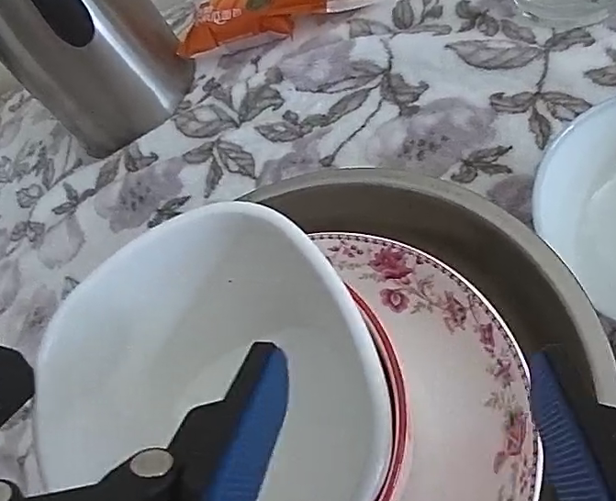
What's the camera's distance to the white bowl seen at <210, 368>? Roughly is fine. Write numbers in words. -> One hundred eighty-nine millimetres.
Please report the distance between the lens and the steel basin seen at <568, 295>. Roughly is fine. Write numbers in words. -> One hundred seventy-seven millimetres.
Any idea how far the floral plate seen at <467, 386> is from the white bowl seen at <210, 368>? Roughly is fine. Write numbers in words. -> Ninety-four millimetres.
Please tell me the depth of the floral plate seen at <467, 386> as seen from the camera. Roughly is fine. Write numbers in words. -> Two hundred three millimetres.
